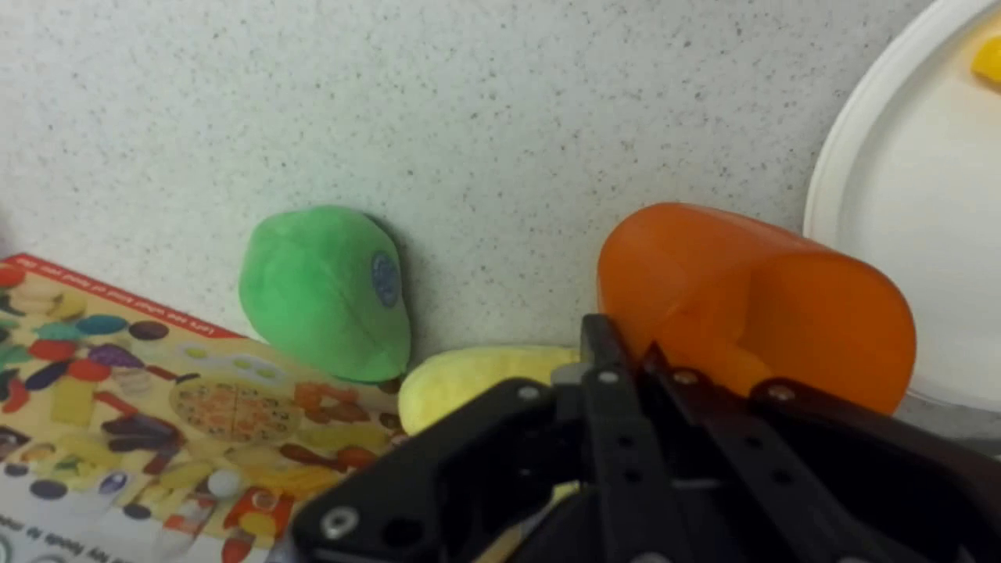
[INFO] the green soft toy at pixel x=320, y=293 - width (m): 0.06
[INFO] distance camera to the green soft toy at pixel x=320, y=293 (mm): 209
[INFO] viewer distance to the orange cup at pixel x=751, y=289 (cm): 16
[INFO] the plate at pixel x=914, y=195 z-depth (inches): 8
